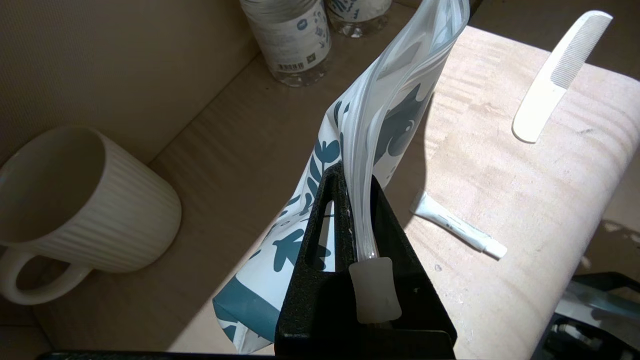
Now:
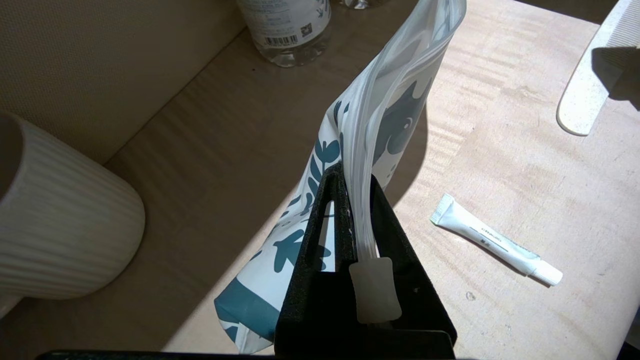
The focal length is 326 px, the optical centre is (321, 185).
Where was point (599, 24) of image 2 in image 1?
[550, 51]
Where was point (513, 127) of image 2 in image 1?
[477, 136]
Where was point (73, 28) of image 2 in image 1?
[131, 61]
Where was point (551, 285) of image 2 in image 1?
[499, 258]
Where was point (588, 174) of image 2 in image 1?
[533, 173]
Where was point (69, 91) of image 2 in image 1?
[124, 109]
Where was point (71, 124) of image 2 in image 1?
[124, 135]
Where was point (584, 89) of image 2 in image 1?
[534, 105]
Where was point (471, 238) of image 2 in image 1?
[439, 223]
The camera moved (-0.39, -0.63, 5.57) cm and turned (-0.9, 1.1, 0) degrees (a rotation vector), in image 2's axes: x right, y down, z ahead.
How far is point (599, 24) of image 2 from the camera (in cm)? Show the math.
In image 1: (550, 51)
Lens distortion: small
Without the rotation = (550, 51) rotated by (0.9, -1.1, 0) degrees = (542, 47)
Parallax in x = 542 - 599 = -57 px
Pixels from centre = 542 - 321 = 221 px
Depth = (focal length * move right - pixels from centre * move ahead) / parallax = (326 * (-0.39) - 221 * 5.57) / (-57) = (-127.14 - 1230.97) / (-57) = -1358.11 / (-57) = 23.8 cm
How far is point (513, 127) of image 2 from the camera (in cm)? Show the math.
In image 1: (477, 136)
Lens distortion: small
Without the rotation = (477, 136) rotated by (0.9, -1.1, 0) degrees = (470, 131)
Parallax in x = 470 - 513 = -43 px
Pixels from centre = 470 - 321 = 149 px
Depth = (focal length * move right - pixels from centre * move ahead) / parallax = (326 * (-0.39) - 149 * 5.57) / (-43) = (-127.14 - 829.93) / (-43) = -957.07 / (-43) = 22.3 cm
